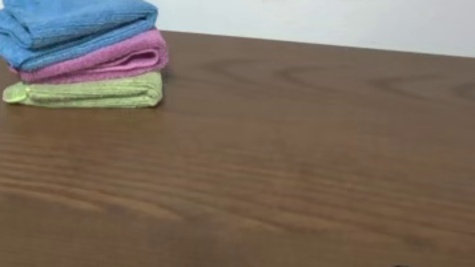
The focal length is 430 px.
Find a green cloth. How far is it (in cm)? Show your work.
Pixel: (131, 92)
Edges: (6, 101), (161, 88)
Apparent size = √((161 − 6)² + (101 − 88)²) = 156 px
Physical size ≈ 15.4 cm
Depth = focal length × physical size ÷ apparent size = 430 × 15.4 ÷ 156 = 42.4 cm
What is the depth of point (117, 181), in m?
0.351
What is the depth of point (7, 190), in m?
0.337
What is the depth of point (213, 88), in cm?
48.2
